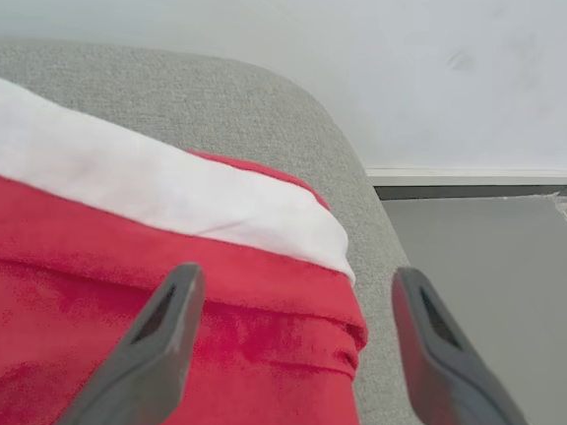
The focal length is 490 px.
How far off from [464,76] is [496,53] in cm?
4.5

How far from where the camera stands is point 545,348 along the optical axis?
70.0 centimetres

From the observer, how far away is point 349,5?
0.469 metres

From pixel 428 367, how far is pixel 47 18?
1.391ft

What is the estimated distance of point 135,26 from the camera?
42.4cm

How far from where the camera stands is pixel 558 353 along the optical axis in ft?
2.288

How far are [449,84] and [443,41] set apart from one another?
74 mm

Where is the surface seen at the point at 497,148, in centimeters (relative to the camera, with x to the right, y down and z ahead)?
(33.8, -10.1, 75.5)

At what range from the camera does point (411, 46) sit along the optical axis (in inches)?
21.03

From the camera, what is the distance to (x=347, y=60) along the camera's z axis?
524mm

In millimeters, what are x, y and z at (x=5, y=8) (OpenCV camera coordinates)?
(-217, -160, 383)

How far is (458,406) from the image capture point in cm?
7.5

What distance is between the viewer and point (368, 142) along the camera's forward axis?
2.139 ft

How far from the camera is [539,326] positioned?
0.735 metres

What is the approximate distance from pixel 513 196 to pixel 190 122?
0.872 m

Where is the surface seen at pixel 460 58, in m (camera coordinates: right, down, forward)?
(0.210, -0.182, 0.569)
